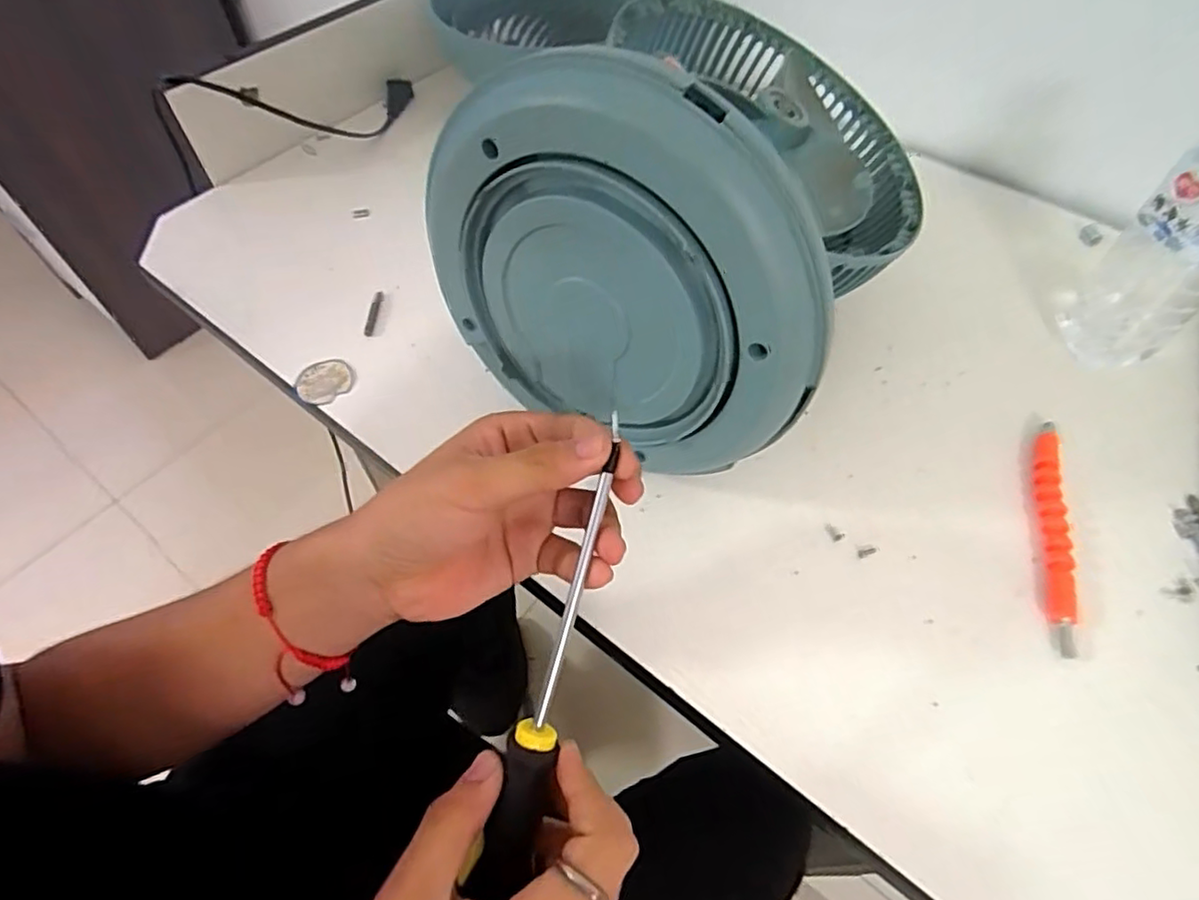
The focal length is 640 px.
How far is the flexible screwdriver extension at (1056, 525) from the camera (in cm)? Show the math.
Edges: (1039, 426), (1066, 658)
Physical span ≈ 15.1 cm
Apparent span = √((1066 − 1039)² + (658 − 426)²) = 234 px
Distance from the camera = focal length × physical span / apparent span = 640 × 15.1 / 234 = 41.3 cm
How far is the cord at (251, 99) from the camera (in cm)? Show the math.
Edges: (161, 89), (413, 94)
Physical span ≈ 26.6 cm
Apparent span = √((413 − 161)² + (94 − 89)²) = 252 px
Distance from the camera = focal length × physical span / apparent span = 640 × 26.6 / 252 = 67.6 cm
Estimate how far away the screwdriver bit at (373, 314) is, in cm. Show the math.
Edges: (380, 291), (366, 337)
Physical span ≈ 4.0 cm
Apparent span = √((380 − 366)² + (337 − 291)²) = 48 px
Distance from the camera = focal length × physical span / apparent span = 640 × 4.0 / 48 = 53.3 cm
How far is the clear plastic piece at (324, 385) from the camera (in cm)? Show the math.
Edges: (294, 382), (355, 382)
Physical span ≈ 4.8 cm
Apparent span = 355 − 294 = 61 px
Distance from the camera = focal length × physical span / apparent span = 640 × 4.8 / 61 = 50.4 cm
